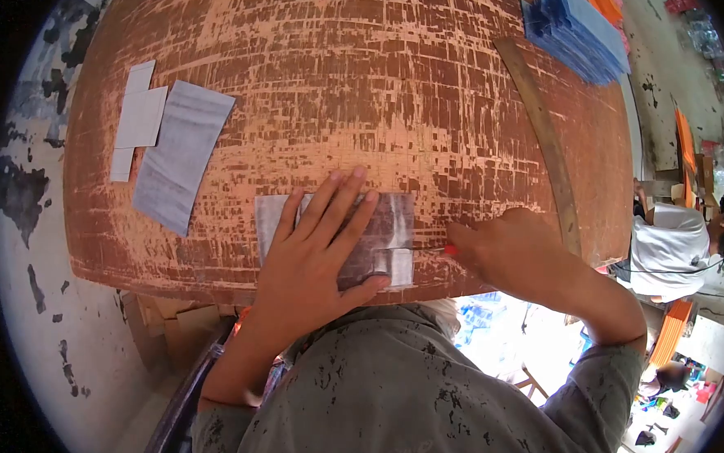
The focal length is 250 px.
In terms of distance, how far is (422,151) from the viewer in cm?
26.1

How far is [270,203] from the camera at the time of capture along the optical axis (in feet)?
0.826

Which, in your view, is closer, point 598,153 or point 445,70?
point 445,70

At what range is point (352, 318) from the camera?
0.389 meters

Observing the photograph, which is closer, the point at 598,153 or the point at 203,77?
the point at 203,77

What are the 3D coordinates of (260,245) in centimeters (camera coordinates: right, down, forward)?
(-11.1, 2.1, 25.8)

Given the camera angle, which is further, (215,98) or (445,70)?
(445,70)

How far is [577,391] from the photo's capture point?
16.3 centimetres

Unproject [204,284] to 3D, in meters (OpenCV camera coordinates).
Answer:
(-0.193, 0.071, 0.258)

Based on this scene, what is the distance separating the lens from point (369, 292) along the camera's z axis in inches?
10.40

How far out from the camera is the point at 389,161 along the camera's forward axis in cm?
26.0

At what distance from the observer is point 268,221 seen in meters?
0.255

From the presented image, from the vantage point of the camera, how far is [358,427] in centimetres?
19.5

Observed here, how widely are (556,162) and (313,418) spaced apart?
454mm

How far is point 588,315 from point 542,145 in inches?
9.22

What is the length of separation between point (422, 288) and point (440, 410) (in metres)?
0.149

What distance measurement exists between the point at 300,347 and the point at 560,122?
1.935ft

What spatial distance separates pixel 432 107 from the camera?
254 mm

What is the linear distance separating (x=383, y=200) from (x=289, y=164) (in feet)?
0.349

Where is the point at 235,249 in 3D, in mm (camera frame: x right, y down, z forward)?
(-142, 27, 257)

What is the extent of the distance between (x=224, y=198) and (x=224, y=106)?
101 millimetres
